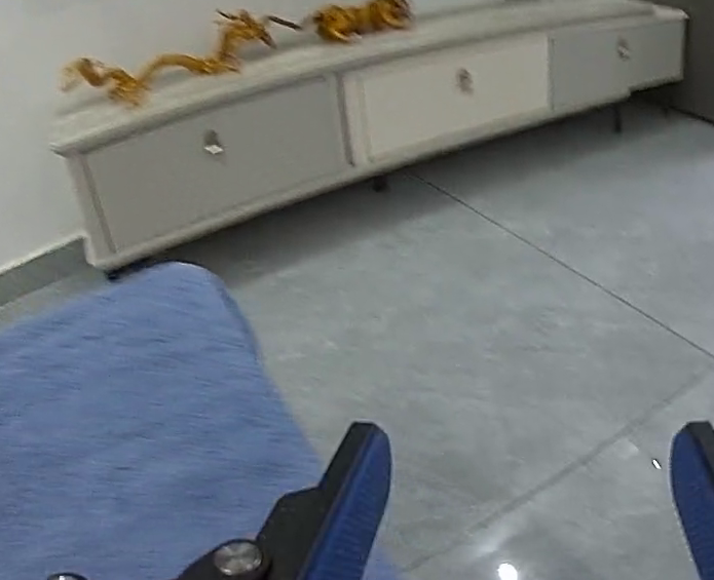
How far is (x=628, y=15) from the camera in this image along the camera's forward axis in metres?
1.62

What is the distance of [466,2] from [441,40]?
0.38m

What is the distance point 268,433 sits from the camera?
333 mm

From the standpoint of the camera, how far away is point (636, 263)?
3.978 feet

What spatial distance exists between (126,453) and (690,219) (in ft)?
4.50

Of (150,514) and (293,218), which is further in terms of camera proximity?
(293,218)

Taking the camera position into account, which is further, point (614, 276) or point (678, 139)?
point (678, 139)

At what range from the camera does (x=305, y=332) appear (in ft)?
3.93

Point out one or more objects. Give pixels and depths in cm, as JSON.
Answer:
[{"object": "floor", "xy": [644, 319], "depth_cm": 106.1}]

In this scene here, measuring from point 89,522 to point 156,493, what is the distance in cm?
4.3

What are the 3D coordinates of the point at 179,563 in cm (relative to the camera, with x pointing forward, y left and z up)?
(27.1, 9.0, -12.5)

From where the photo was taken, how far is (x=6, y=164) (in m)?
1.36

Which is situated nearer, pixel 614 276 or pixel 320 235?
pixel 614 276

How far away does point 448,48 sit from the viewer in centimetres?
142.3

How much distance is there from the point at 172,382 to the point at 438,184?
53.55 inches

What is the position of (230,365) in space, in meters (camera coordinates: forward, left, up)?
(0.385, 0.080, -0.046)

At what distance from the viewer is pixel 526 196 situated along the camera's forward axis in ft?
5.02

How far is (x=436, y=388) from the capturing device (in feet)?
3.32
